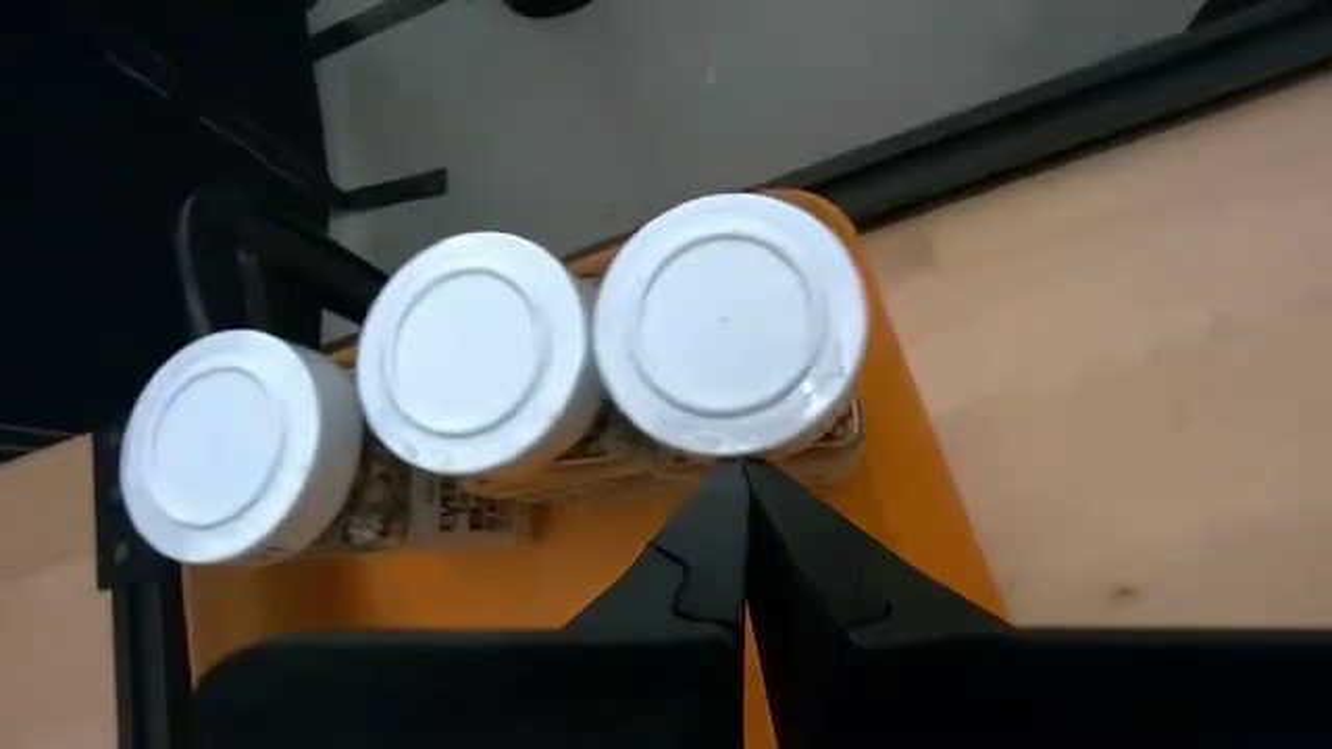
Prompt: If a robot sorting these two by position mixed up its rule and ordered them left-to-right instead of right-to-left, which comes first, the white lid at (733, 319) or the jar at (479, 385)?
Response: The jar

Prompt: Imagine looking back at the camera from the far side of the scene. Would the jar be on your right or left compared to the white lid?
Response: Right

